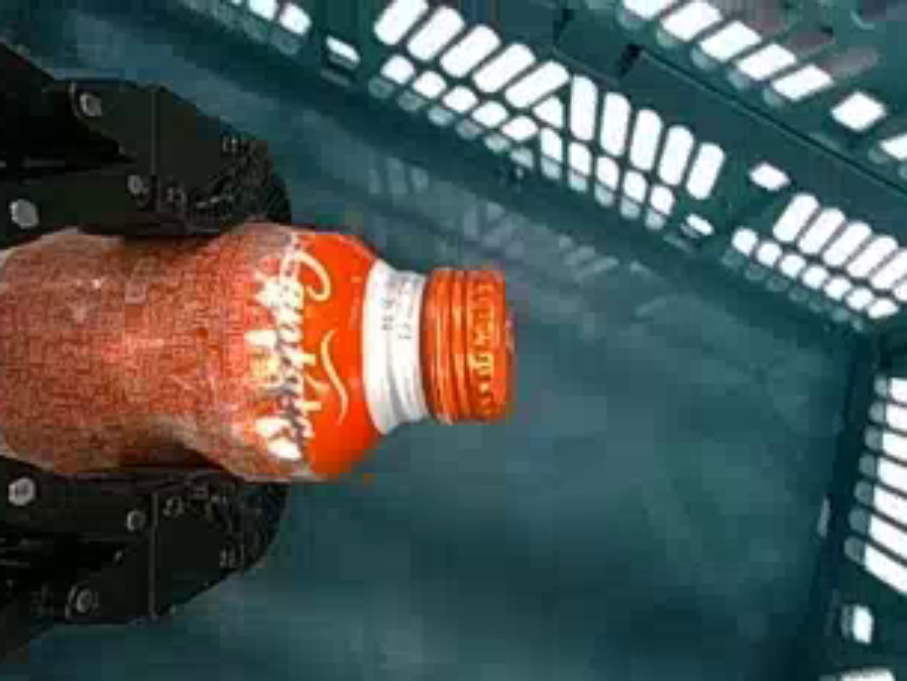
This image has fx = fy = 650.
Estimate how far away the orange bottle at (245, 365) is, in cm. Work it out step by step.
Physical size ≈ 5.7 cm
Edges: (245, 224), (245, 477)
Size in the image = 477 - 224 = 253 px
Distance = focal length × physical size / size in the image = 650 × 5.7 / 253 = 14.6 cm
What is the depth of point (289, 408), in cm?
13.5
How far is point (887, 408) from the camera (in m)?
0.31
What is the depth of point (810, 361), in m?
0.34
